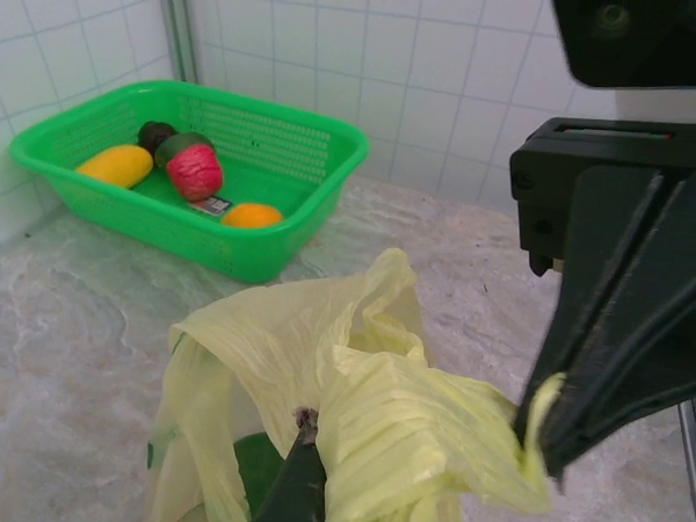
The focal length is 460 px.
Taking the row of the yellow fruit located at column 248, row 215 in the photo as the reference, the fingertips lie below it.
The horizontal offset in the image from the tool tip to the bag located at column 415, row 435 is 1.4 centimetres right.
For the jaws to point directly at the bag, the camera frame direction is up.
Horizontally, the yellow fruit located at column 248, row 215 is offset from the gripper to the left.
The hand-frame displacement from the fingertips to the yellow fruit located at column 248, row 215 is 8.0 centimetres left, 8.3 centimetres down and 37.8 centimetres forward.
